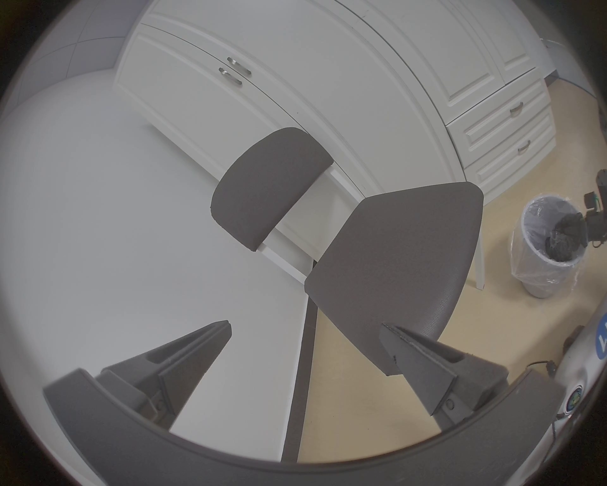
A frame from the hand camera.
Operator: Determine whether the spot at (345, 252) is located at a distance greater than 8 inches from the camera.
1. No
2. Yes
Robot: 2. Yes
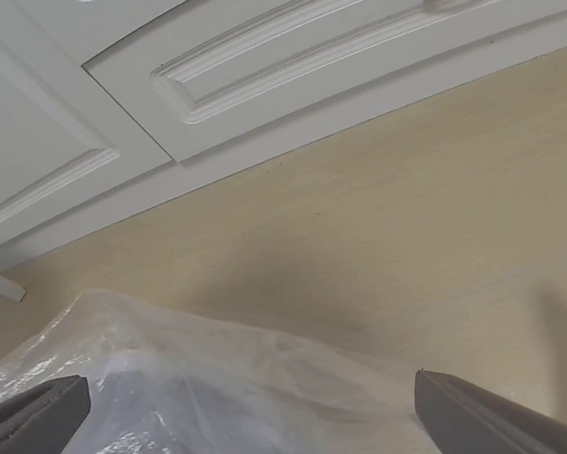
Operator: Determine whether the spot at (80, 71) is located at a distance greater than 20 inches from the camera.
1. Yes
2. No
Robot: 2. No
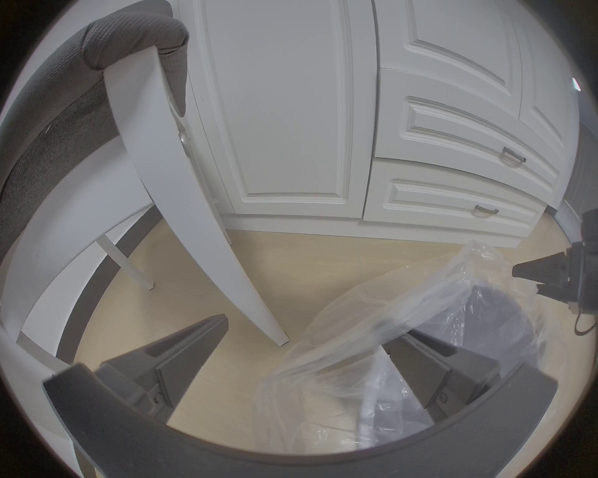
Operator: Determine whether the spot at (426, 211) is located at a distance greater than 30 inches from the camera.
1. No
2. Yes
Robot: 1. No
